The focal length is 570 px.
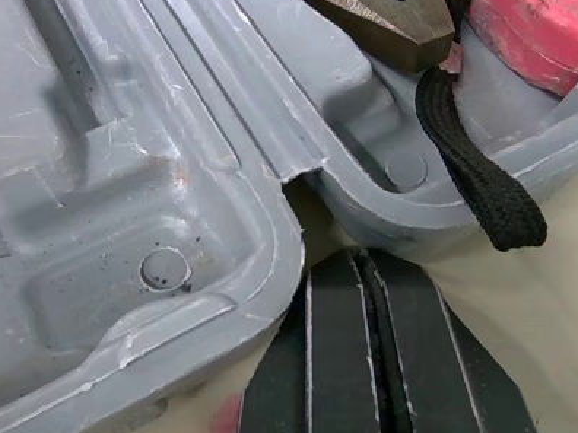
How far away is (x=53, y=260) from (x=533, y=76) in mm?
95

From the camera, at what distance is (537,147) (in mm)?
92

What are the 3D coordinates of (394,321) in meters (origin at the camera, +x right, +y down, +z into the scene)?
(0.014, 0.014, 0.076)

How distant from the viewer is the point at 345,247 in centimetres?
9.9

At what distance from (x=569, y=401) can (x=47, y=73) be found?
10.1 centimetres

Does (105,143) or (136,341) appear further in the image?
(105,143)

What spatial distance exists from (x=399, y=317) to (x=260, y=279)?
19mm

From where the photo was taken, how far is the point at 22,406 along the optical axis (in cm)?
6.7

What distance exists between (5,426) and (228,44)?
0.067 metres

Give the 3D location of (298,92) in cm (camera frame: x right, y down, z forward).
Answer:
(0.1, -2.0, 9.4)

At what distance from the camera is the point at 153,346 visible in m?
0.071

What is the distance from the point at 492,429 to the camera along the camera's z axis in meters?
0.059

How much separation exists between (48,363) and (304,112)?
0.055 meters

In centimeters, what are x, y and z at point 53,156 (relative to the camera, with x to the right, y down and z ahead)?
(-3.7, -0.9, 8.9)

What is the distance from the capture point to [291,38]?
0.335 feet

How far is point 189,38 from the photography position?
0.323ft

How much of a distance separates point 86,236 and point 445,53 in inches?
2.82

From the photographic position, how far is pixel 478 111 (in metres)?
0.111

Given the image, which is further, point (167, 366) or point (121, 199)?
point (121, 199)

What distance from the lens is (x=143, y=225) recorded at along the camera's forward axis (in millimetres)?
96
